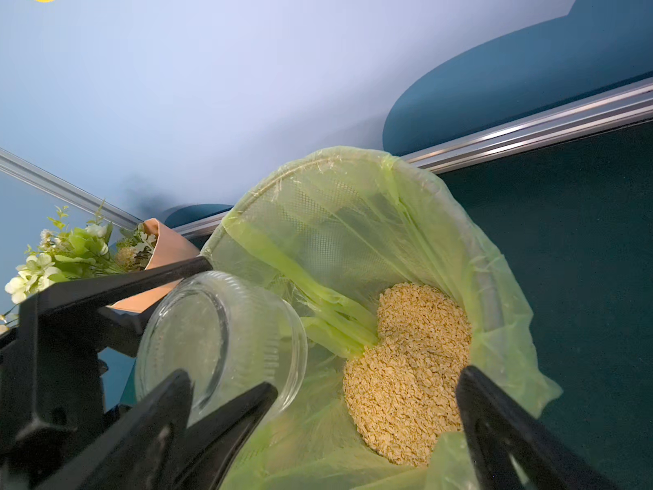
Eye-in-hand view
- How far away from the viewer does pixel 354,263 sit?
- 36.2 centimetres, roughly.
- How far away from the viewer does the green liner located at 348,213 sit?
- 28.3 centimetres, roughly.
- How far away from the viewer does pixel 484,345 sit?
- 13.0 centimetres, roughly.
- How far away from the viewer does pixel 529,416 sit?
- 7.4 centimetres, roughly.
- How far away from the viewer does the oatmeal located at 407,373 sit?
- 36.5 centimetres, roughly.
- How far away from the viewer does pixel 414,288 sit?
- 40.1 centimetres, roughly.
